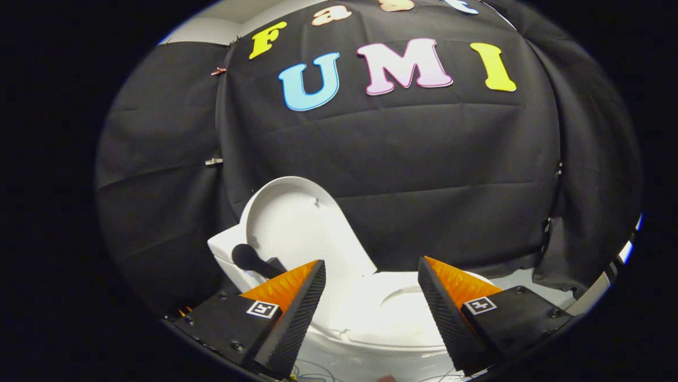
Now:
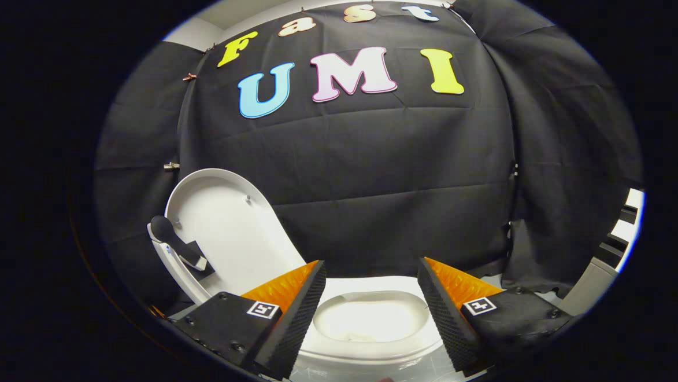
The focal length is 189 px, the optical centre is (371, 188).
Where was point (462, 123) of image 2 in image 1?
[515, 121]
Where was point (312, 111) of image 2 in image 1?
[367, 105]
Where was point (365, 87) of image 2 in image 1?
[420, 80]
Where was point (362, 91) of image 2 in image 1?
[417, 85]
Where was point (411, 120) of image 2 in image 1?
[468, 117]
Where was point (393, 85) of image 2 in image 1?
[449, 80]
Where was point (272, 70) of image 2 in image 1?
[315, 61]
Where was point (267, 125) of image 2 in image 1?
[319, 118]
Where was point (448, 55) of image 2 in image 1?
[497, 50]
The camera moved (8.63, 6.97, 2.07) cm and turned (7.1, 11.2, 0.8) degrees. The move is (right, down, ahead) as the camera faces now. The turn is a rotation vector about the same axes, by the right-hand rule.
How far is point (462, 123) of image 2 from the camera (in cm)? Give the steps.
Same point in image 1: (515, 121)
Lens distortion: too large to triangulate
Depth ≈ 71.3 cm
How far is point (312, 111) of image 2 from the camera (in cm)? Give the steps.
Same point in image 1: (367, 105)
Lens distortion: too large to triangulate
Depth ≈ 70.0 cm
